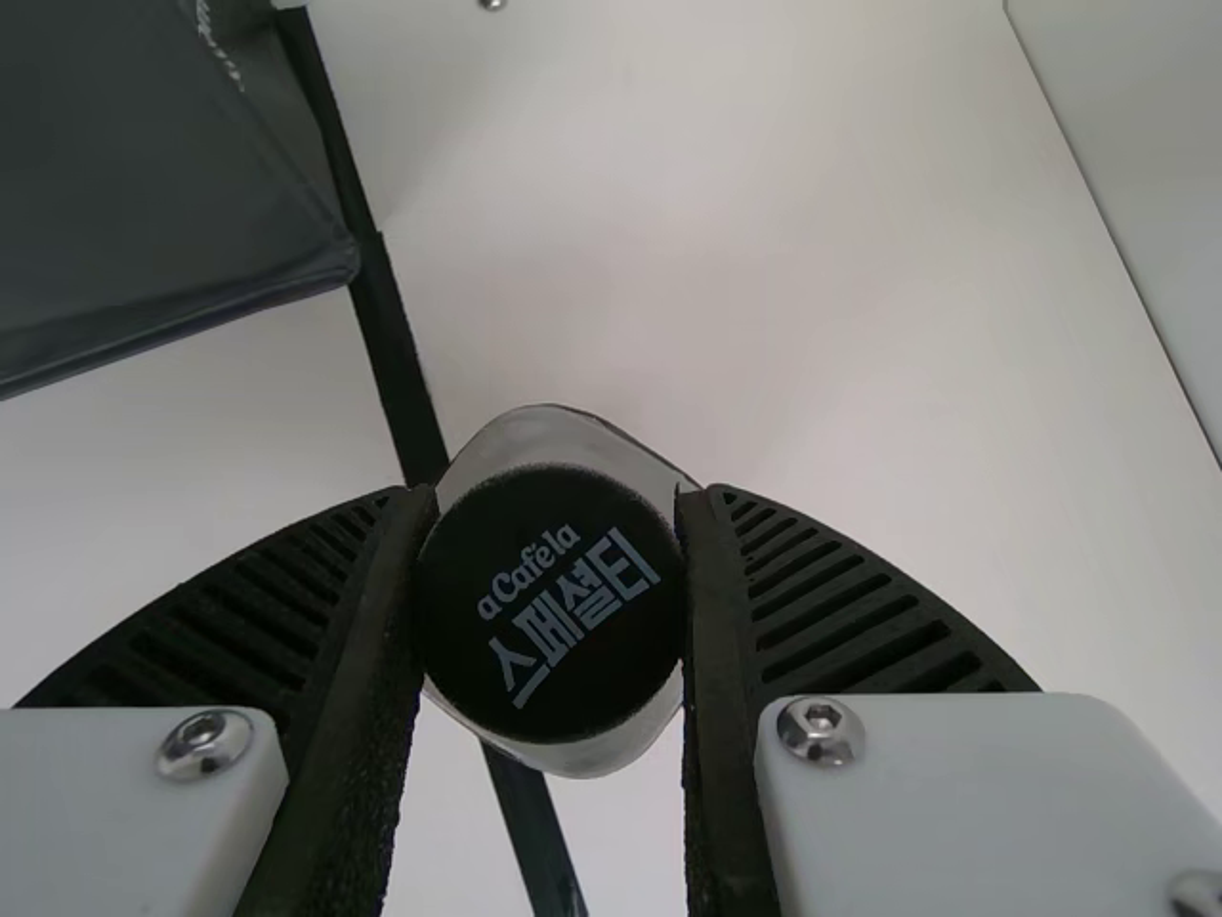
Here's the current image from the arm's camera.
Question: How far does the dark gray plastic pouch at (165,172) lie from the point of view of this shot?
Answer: 21.3 cm

